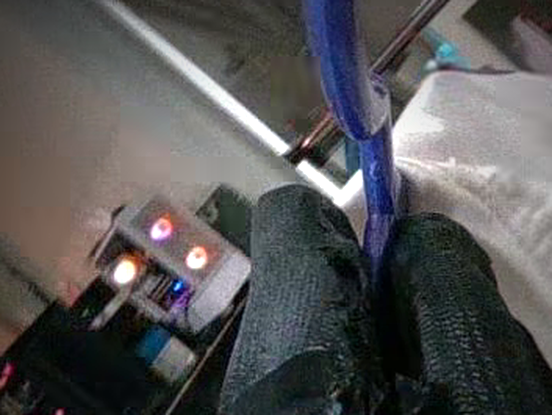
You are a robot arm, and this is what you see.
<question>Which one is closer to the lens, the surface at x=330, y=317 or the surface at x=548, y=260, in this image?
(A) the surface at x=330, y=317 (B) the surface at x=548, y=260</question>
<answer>(A) the surface at x=330, y=317</answer>
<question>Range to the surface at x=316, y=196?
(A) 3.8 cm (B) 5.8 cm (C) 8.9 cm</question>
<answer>(C) 8.9 cm</answer>
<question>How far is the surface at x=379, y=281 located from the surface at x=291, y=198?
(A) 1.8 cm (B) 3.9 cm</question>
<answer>(A) 1.8 cm</answer>
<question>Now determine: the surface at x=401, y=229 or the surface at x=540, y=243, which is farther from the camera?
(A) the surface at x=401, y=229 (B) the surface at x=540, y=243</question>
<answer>(B) the surface at x=540, y=243</answer>
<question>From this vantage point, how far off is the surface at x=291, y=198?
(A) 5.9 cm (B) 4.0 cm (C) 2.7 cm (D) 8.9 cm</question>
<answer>(D) 8.9 cm</answer>
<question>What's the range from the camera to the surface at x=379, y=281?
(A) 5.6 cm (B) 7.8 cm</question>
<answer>(B) 7.8 cm</answer>
